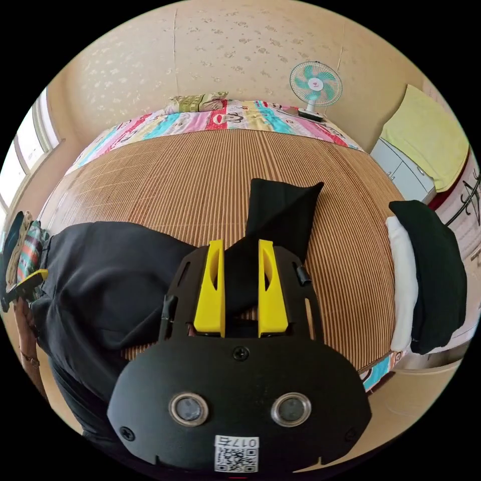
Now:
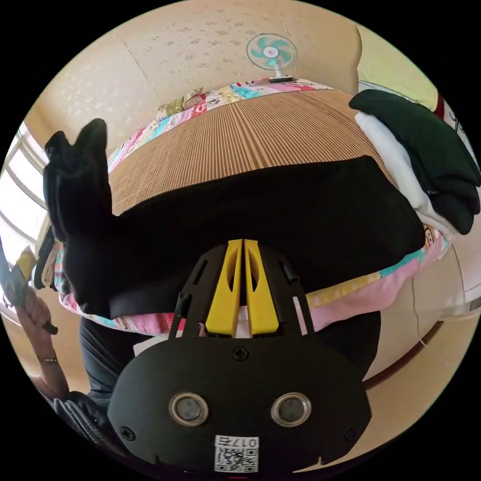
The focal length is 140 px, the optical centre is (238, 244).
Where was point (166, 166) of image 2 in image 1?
[162, 207]
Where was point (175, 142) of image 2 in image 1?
[180, 162]
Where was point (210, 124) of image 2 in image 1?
[232, 154]
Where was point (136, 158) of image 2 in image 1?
[126, 157]
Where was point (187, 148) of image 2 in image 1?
[197, 187]
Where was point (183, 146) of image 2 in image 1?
[191, 178]
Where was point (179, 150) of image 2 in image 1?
[185, 183]
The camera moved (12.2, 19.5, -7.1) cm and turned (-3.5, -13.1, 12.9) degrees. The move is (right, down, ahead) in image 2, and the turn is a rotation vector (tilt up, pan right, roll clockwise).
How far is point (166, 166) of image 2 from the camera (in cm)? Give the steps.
Match in image 1: (162, 207)
Lens distortion: too large to triangulate
Depth ≈ 40.1 cm
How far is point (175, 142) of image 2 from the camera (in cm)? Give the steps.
Match in image 1: (180, 162)
Lens distortion: too large to triangulate
Depth ≈ 48.2 cm
